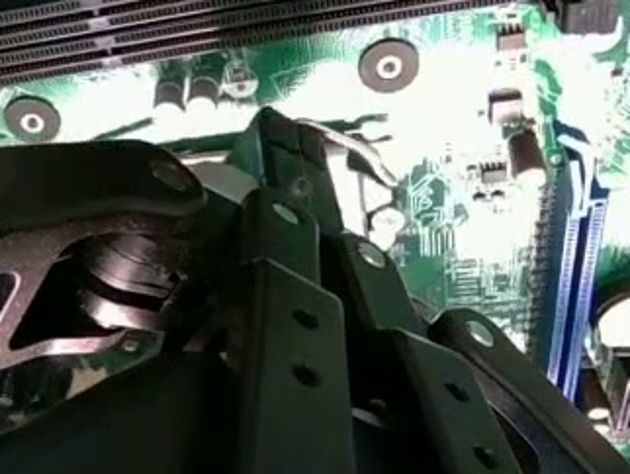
The 3D distance between the spot at (376, 465) and the spot at (525, 277) comes to 5 inches.
Looking at the spot at (175, 106) and the spot at (378, 312), the one further back is the spot at (175, 106).
The camera sees the spot at (243, 63) at a depth of 6 inches.
The camera sees the spot at (405, 357) at a depth of 4 inches.
